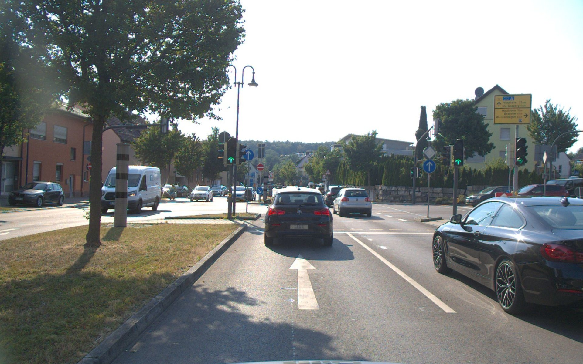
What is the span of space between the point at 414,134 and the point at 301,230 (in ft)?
220

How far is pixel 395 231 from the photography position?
1698cm

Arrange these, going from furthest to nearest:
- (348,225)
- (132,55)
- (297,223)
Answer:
(348,225)
(297,223)
(132,55)

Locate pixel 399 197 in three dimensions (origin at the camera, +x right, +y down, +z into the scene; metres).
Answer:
(10.58, 1.82, 50.07)

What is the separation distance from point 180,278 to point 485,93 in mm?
62199

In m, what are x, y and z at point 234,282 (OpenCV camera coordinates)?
(-0.98, 1.57, 7.79)

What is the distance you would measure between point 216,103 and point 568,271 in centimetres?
700

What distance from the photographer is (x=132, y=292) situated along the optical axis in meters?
6.30

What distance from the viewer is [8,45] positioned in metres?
8.09

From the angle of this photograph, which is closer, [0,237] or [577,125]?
[0,237]

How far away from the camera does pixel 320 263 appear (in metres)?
9.73

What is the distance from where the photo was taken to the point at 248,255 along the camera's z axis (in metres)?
10.8

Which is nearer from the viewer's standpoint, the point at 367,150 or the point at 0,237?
the point at 0,237

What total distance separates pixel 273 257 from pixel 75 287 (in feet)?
15.5

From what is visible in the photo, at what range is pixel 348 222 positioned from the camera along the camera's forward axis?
2107 centimetres

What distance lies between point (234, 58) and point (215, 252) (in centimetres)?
421

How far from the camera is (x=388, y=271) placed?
8917 mm

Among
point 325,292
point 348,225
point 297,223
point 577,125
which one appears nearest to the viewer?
point 325,292

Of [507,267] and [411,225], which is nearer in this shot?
[507,267]

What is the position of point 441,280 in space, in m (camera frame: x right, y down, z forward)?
(2.41, 1.60, 8.10)

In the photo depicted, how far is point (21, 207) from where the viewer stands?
28706mm

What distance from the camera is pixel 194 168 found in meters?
71.9

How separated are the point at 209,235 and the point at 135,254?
153 inches
